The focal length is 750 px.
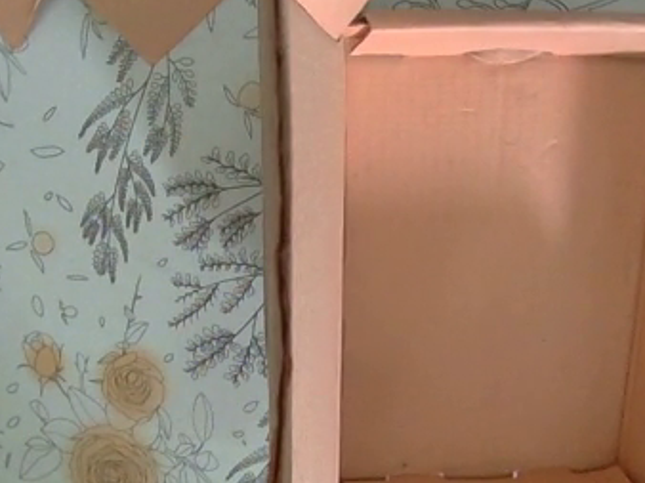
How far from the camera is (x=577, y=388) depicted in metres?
0.251

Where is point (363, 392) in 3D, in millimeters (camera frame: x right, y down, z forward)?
(14, 51, 251)

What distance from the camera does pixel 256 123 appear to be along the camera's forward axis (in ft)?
0.852

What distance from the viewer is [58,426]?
0.297 meters

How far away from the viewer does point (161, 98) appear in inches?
10.40

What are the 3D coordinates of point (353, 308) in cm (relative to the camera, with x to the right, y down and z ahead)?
(1.0, 2.2, 24.7)

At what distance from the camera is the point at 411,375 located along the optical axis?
250 millimetres

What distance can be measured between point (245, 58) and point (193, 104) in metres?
0.024

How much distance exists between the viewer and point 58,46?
266 mm

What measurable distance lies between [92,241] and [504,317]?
5.98 inches

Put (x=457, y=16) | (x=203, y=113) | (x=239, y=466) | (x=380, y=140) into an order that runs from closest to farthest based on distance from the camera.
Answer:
(x=457, y=16) → (x=380, y=140) → (x=203, y=113) → (x=239, y=466)

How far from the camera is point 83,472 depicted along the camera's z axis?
300 mm

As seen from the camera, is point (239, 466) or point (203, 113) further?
point (239, 466)

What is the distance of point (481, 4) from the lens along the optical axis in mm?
243

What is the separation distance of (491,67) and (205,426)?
16.6 cm

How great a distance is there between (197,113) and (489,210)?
10.5cm

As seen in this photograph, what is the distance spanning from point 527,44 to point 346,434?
13.5cm

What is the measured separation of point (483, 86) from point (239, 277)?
10.6 cm

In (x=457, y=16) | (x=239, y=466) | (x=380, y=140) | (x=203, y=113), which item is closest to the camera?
(x=457, y=16)

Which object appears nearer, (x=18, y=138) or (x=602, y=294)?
(x=602, y=294)

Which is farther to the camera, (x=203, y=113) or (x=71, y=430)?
(x=71, y=430)

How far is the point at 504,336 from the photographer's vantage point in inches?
9.75

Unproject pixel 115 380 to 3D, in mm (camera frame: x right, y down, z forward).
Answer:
(-82, 55, 289)
